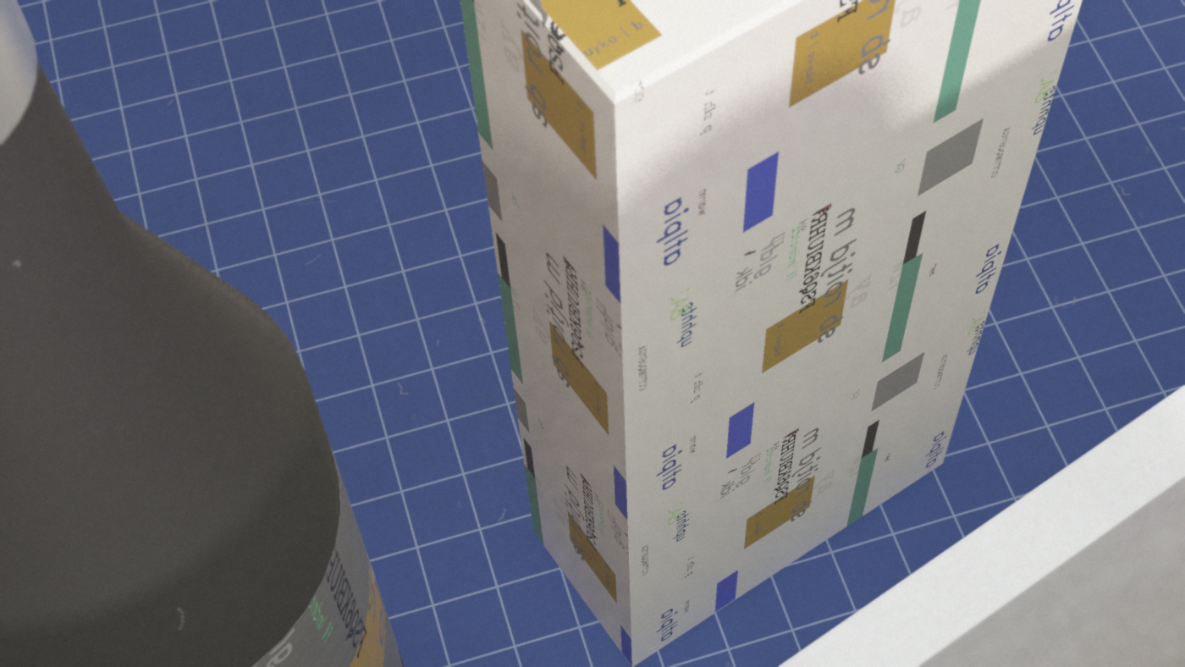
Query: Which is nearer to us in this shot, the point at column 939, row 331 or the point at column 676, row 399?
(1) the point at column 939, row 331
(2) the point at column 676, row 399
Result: 2
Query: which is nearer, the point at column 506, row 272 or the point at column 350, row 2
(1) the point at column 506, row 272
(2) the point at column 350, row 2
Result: 1
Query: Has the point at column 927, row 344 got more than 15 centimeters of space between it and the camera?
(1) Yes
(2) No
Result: 1
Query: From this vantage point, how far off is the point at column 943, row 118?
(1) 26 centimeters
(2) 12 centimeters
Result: 1
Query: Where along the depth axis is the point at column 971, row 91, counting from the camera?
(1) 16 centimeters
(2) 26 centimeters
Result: 2
